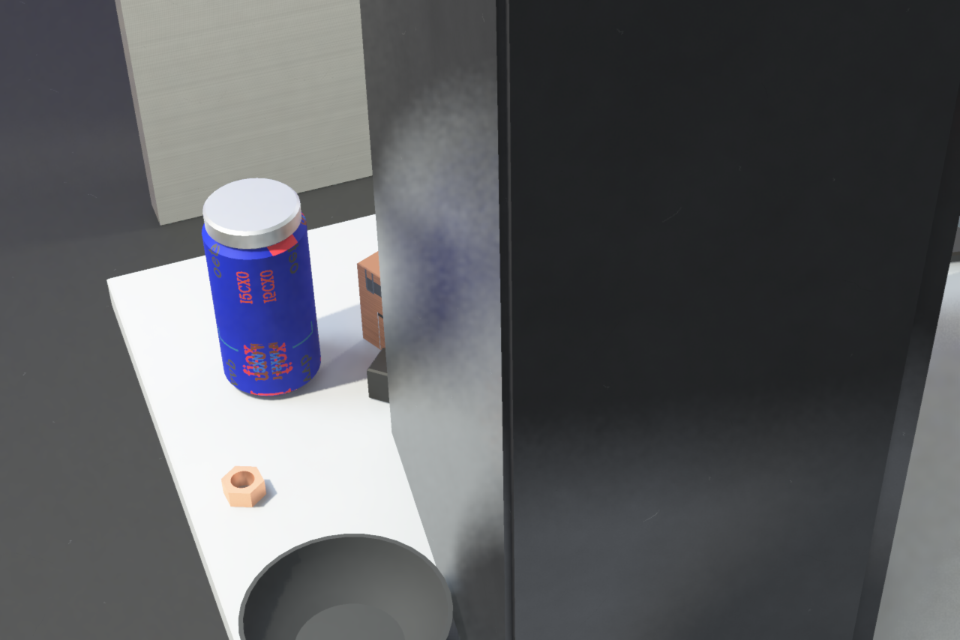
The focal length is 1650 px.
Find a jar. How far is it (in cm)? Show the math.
Location: (262, 286)
Edge pixels: (246, 179), (280, 394)
Size in the image = sqrt((280 - 246)**2 + (394 - 179)**2) = 218 px
Real size ~ 15.8 cm
Distance = focal length * real size / size in the image = 1650 * 15.8 / 218 = 119.6 cm
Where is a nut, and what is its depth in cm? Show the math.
Location: (243, 479)
Edge pixels: (222, 486), (265, 486)
Size in the image = 265 - 222 = 43 px
Real size ~ 2.9 cm
Distance = focal length * real size / size in the image = 1650 * 2.9 / 43 = 111.3 cm
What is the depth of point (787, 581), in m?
0.884
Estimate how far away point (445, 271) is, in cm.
83.4
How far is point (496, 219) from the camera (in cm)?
69.4
